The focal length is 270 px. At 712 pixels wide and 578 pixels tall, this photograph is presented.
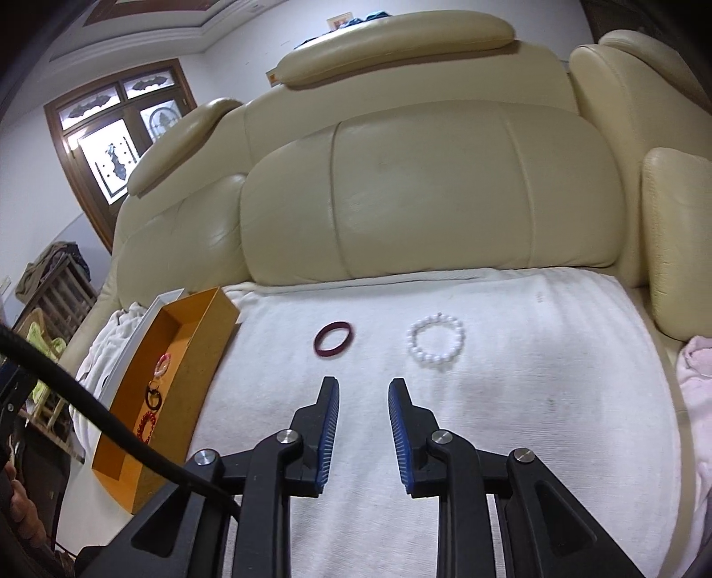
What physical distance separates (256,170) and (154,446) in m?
0.52

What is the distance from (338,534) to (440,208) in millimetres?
384

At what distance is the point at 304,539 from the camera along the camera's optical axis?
0.577 feet

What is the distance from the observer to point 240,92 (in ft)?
9.51

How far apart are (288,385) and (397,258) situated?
223mm

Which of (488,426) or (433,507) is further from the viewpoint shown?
(488,426)

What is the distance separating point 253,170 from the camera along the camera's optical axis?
0.49 metres

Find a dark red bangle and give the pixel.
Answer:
[334,339]

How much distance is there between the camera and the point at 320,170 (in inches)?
15.14

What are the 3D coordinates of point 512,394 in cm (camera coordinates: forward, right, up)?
(21.9, 14.1, -7.5)

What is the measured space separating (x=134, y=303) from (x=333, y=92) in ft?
2.63

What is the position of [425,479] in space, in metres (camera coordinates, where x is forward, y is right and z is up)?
(0.065, 0.018, -0.046)

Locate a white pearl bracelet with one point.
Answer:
(435,340)

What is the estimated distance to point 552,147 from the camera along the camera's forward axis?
10.67 inches

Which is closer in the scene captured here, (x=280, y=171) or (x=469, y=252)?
(x=469, y=252)

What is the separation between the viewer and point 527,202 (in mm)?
297

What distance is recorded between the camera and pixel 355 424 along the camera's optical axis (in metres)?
0.25

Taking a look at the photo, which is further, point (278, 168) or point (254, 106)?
point (254, 106)

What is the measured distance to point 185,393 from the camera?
0.30 m
